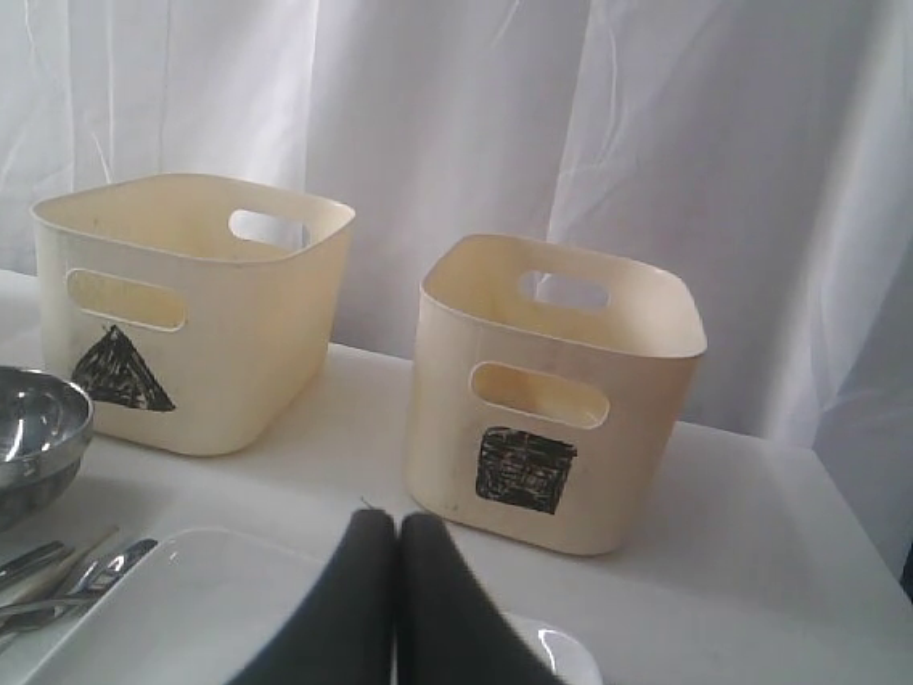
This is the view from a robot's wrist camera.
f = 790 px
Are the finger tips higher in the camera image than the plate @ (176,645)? Yes
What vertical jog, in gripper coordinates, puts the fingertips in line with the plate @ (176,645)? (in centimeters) Down: 19.1 centimeters
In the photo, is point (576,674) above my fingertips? No
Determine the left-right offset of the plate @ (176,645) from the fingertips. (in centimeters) Left: 10.2 centimeters
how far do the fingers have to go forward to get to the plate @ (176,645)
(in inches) 8.1 inches
